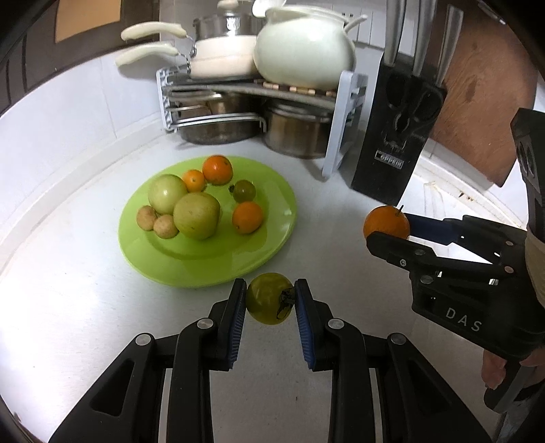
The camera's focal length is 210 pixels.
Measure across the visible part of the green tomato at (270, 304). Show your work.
Actual size: about 3.0 cm
Endpoints: (270, 272), (270, 325)
Size in the image = 325 - 272 = 53 px
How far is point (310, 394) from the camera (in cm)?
12.7
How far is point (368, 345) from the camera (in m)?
0.066
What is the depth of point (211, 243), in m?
0.217
